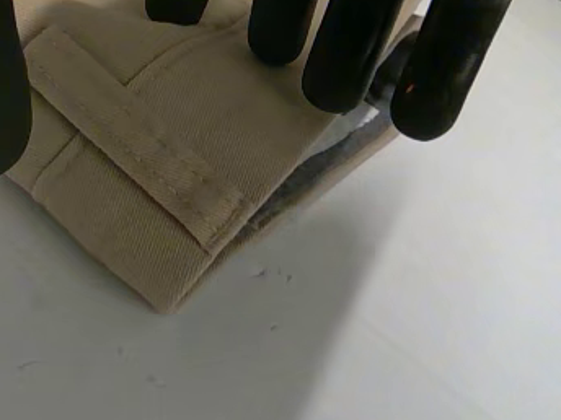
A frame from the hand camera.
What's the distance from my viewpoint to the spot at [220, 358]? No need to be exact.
6 inches.

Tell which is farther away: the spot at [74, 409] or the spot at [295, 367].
The spot at [295, 367].

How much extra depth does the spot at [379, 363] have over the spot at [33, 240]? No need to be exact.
1 inch.

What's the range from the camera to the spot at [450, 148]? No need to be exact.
10 inches.

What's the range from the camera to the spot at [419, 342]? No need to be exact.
7 inches.

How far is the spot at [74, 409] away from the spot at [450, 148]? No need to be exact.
7 inches.

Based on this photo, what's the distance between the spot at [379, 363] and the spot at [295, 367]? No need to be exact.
1 inch.

